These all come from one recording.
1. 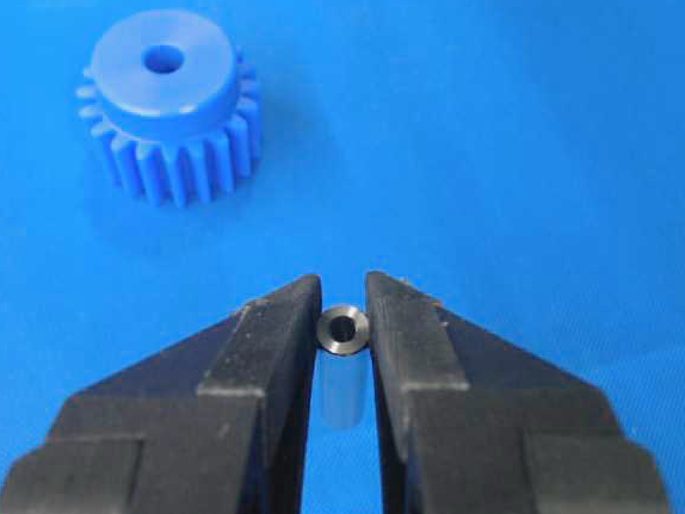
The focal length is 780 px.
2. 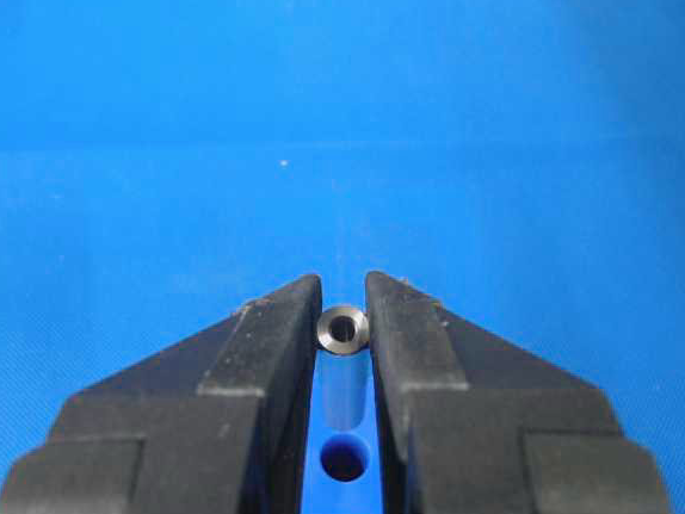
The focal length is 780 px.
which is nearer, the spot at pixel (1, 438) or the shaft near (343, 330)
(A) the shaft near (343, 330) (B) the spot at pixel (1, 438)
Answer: A
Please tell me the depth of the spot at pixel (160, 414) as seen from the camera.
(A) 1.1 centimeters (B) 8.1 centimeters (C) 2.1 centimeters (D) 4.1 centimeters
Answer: B
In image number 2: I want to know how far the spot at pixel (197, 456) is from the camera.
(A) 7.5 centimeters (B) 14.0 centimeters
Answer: A
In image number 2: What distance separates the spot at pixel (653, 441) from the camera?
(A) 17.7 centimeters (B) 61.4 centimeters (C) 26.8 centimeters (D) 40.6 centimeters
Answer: C
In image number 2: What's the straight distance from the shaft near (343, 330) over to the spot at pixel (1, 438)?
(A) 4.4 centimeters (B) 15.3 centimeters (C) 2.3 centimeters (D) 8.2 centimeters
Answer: B
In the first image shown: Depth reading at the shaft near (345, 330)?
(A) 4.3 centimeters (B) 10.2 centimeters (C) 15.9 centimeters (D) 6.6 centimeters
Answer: C
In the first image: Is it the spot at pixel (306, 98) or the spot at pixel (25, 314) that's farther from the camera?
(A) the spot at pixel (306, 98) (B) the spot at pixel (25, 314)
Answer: A
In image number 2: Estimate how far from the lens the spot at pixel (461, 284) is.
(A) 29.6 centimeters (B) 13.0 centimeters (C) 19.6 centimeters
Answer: A
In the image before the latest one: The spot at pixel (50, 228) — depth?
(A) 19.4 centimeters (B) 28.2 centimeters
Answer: B
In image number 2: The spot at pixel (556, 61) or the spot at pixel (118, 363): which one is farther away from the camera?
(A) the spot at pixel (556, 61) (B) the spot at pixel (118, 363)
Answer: A
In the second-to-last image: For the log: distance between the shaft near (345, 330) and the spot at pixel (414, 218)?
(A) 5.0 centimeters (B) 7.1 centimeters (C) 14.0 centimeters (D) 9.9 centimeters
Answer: C
